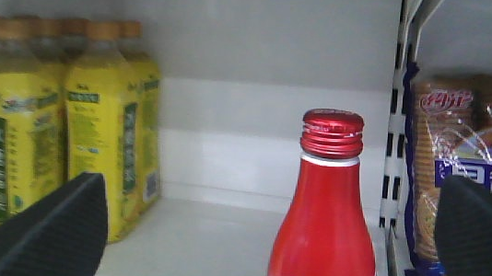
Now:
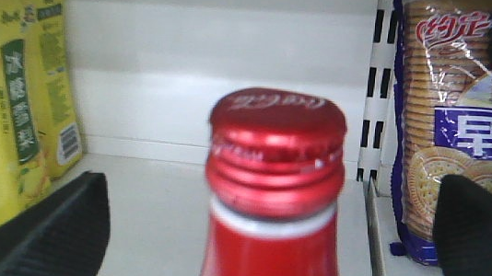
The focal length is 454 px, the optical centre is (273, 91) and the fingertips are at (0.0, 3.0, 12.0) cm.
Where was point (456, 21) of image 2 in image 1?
[448, 96]
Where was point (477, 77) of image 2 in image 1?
[465, 137]
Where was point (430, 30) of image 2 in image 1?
[430, 103]
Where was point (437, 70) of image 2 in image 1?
[436, 131]
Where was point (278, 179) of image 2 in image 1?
[334, 139]
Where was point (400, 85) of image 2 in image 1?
[410, 143]
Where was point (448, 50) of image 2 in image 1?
[443, 117]
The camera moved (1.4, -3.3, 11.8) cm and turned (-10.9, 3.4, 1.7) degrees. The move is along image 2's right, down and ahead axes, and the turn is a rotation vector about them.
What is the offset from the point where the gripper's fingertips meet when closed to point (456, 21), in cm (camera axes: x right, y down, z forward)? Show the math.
Same point in image 1: (448, 96)
Lens distortion: small
Without the rotation = (448, 96) rotated by (10.9, -3.4, -1.7) degrees = (419, 5)
Disparity in x = 419 - 456 = -37 px
Pixels from centre = 419 - 273 = 146 px
Depth = (focal length · move right - pixels from centre · move ahead) / disparity = (454 · 1.4 - 146 · 11.8) / (-37) = (635.6 - 1722.8) / (-37) = -1087.2 / (-37) = 29.4 cm
Right of the camera = (x - centre x) · depth / focal length = (456 - 273) · 29.4 / 454 = 11.9 cm
Down from the camera = (y - centre y) · depth / focal length = (21 - 91) · 29.4 / 454 = -4.5 cm
From the fingertips = (right, down, depth) - fingertips = (11.9, -4.5, 29.4) - (0.0, 3.0, 12.0) = (11.9, -7.5, 17.4) cm
Between the fingers? no
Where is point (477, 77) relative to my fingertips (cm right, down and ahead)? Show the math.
Same point in image 1: (465, 137)
Lens distortion: small
Without the rotation = (465, 137) rotated by (10.9, -3.4, -1.7) degrees = (434, 45)
Disparity in x = 434 - 477 = -43 px
Pixels from centre = 434 - 273 = 161 px
Depth = (focal length · move right - pixels from centre · move ahead) / disparity = (454 · 1.4 - 161 · 11.8) / (-43) = (635.6 - 1899.8) / (-43) = -1264.2 / (-43) = 29.4 cm
Right of the camera = (x - centre x) · depth / focal length = (477 - 273) · 29.4 / 454 = 13.2 cm
Down from the camera = (y - centre y) · depth / focal length = (77 - 91) · 29.4 / 454 = -0.9 cm
From the fingertips = (right, down, depth) - fingertips = (13.2, -0.9, 29.4) - (0.0, 3.0, 12.0) = (13.2, -3.9, 17.4) cm
Between the fingers? no
